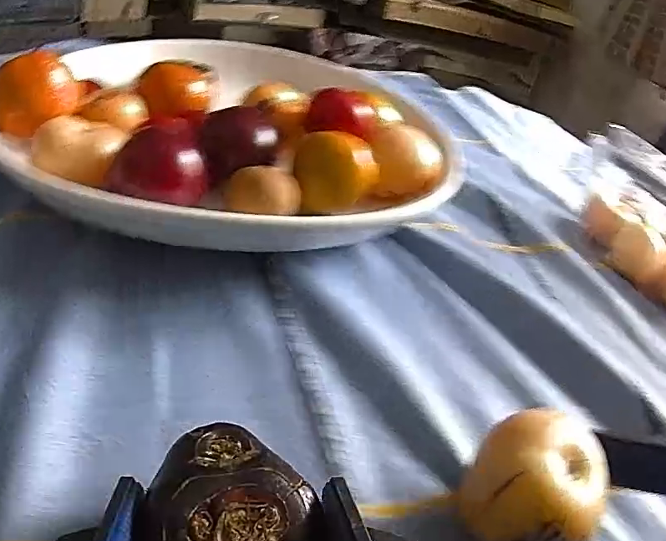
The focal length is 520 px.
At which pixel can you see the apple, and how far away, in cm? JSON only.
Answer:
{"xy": [537, 490], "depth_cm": 11.8}

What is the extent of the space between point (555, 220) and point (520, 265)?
8.9cm

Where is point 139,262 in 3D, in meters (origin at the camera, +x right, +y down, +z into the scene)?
(-0.076, -0.005, 0.194)

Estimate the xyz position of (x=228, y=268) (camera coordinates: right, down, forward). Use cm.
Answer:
(-4.2, -0.1, 20.5)

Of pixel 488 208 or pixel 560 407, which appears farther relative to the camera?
pixel 488 208

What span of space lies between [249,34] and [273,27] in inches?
2.75

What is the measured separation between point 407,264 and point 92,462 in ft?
0.53

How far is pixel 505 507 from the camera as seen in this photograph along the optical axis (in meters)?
0.12

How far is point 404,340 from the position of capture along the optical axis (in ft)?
0.65

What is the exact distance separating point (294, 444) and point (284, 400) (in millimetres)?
17

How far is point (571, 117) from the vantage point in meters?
1.58

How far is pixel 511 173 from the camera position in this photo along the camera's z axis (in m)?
0.38

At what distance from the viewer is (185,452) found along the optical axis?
108 mm

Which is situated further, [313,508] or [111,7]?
[111,7]

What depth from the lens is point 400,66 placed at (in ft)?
4.70

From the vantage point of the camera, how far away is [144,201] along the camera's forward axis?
0.547 ft

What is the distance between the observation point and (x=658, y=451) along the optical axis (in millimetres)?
133

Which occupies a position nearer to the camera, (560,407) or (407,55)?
(560,407)

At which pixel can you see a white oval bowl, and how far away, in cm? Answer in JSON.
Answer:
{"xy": [199, 222], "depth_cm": 17.0}

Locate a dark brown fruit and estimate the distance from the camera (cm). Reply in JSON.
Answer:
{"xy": [232, 536], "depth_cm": 9.3}
